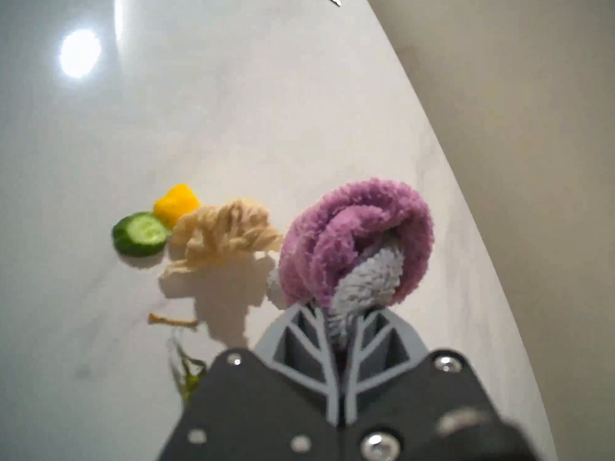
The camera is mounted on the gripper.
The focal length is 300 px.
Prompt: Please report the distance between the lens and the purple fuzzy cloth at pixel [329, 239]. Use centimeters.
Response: 9.6 cm.

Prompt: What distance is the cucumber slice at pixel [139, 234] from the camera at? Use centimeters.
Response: 15.4 cm.

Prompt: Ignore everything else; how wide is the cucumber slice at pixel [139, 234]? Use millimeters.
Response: 29 mm.

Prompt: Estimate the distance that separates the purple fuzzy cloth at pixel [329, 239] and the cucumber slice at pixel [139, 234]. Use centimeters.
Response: 12.1 cm.

